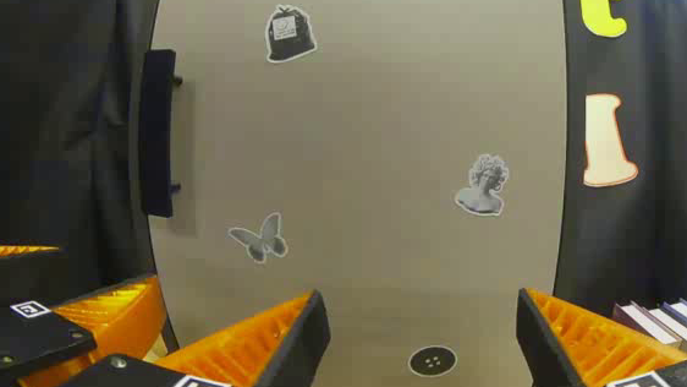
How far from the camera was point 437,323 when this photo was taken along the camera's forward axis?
330 millimetres

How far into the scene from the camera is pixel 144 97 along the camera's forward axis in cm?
30.5

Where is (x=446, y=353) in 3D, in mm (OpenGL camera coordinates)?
(87, -175, -336)

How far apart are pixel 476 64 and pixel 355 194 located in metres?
0.15

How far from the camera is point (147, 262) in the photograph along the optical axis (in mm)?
364

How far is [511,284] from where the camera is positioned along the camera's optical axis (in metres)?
0.31

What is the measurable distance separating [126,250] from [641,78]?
147.6cm

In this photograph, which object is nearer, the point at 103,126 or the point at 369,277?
the point at 369,277

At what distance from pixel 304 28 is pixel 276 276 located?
240 mm

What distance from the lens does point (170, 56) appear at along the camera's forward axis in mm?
296

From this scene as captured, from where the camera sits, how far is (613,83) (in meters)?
0.76

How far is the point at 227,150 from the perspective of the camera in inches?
12.82

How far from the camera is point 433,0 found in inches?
10.66

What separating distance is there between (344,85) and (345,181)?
8.7cm

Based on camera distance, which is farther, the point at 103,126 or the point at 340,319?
the point at 103,126

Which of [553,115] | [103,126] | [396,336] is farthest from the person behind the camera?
[103,126]

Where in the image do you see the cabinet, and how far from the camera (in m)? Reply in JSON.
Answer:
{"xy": [358, 123], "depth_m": 0.302}

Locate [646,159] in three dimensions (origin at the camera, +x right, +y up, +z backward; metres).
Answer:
(0.753, 0.061, -0.773)
